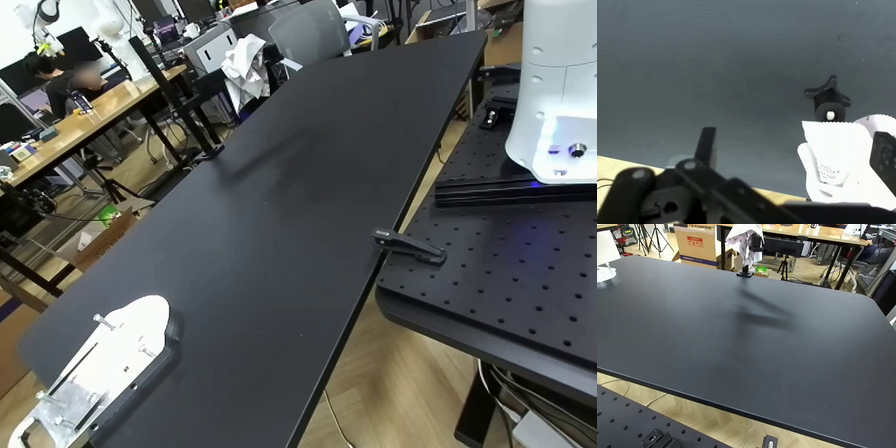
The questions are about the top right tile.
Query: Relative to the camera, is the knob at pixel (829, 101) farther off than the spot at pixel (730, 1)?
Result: no
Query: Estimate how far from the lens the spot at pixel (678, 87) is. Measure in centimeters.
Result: Estimated at 52.9 cm.
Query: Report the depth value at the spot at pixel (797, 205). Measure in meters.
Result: It's 0.096 m away.
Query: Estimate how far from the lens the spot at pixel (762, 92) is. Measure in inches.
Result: The depth is 20.0 in.
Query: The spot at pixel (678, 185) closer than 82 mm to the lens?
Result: no
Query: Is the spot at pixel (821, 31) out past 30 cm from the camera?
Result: yes
